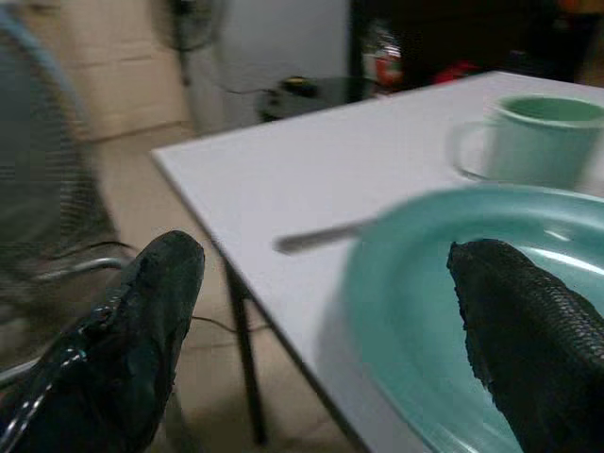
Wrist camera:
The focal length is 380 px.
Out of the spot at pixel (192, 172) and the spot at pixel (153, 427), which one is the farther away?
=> the spot at pixel (192, 172)
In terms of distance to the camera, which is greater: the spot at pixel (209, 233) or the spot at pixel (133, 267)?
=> the spot at pixel (209, 233)
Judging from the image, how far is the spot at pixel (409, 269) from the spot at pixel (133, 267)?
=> 18 cm
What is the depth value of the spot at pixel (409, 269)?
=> 23 cm
